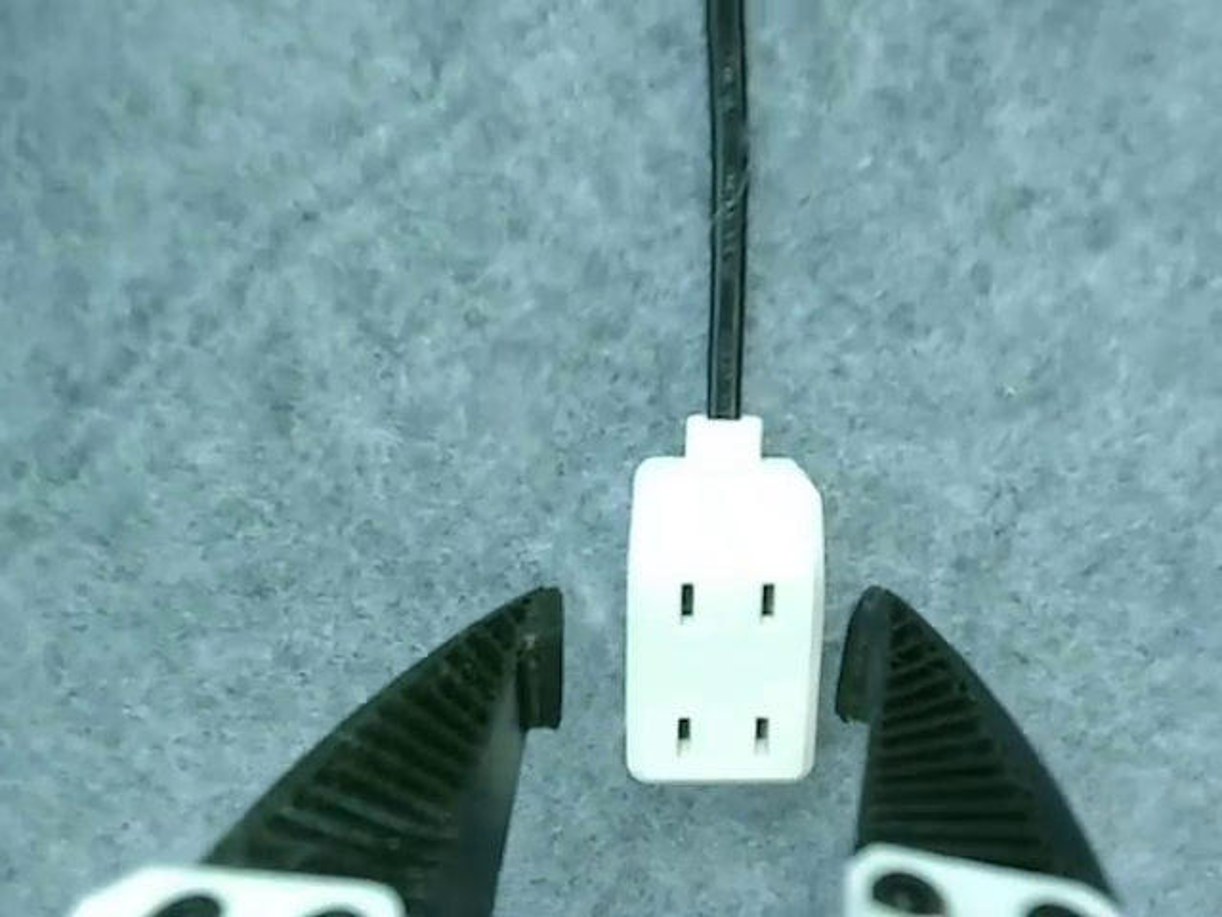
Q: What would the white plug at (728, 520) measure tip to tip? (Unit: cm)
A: 5.4
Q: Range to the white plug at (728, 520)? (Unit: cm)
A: 12.3
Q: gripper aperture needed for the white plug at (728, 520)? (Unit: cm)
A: 2.9
